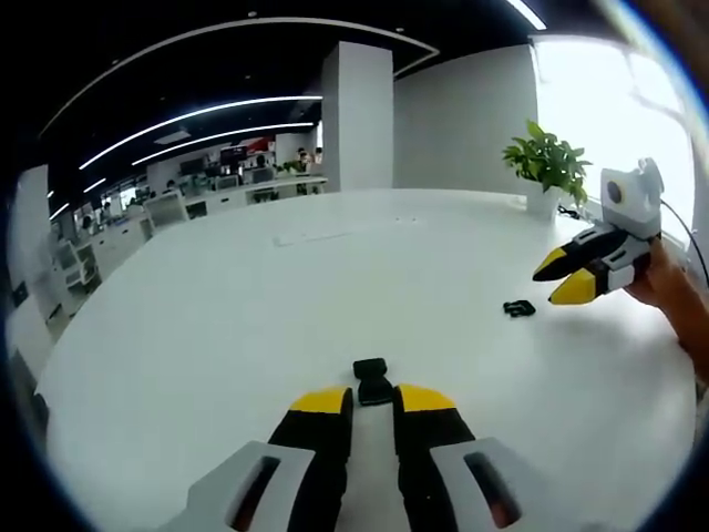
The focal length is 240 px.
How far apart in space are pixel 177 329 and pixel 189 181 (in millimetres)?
4386

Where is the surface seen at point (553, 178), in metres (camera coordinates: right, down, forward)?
(0.636, -0.335, 0.549)

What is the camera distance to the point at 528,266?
278 mm

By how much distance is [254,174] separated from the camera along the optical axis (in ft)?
9.356

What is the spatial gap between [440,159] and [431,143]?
0.244m

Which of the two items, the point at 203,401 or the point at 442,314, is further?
the point at 442,314

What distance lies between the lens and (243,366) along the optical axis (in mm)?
140

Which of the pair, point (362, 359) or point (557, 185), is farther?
point (557, 185)

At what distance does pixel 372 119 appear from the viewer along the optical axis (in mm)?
1834

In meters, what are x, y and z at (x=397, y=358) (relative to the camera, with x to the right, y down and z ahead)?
(0.022, 0.054, 0.151)

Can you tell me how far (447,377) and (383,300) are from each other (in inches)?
3.82

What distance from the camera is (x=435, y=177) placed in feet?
8.330

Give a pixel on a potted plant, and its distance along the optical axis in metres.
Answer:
[547, 165], 0.551 metres

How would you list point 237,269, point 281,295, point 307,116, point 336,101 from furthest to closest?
point 307,116, point 336,101, point 237,269, point 281,295

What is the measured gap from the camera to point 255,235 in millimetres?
412

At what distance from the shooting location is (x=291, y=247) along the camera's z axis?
1.121ft

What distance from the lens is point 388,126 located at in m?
1.915

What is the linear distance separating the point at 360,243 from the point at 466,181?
2.379 meters
